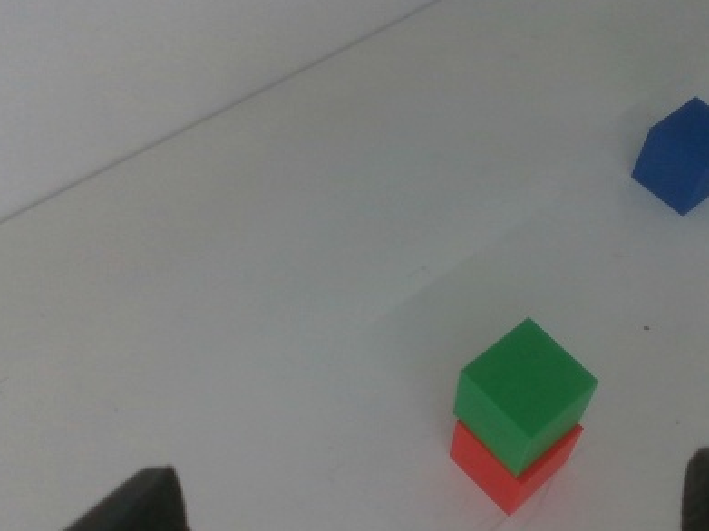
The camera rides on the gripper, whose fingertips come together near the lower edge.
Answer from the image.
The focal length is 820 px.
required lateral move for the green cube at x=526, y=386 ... Right.
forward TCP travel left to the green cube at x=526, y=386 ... 26 cm.
